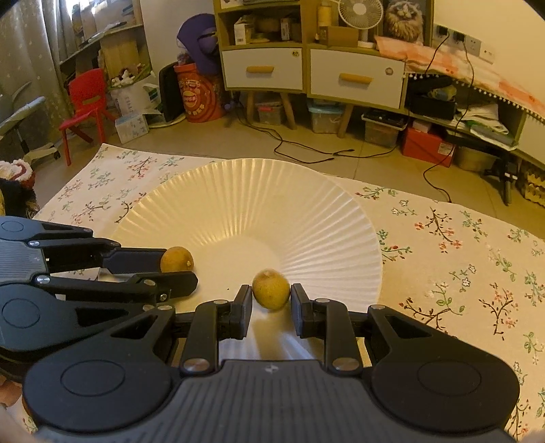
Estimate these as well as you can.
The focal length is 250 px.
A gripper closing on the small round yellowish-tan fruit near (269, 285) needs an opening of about 2.4 cm.
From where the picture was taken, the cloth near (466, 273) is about 17.9 cm away.
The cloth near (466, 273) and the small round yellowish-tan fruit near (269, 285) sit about 18.4 cm from each other.
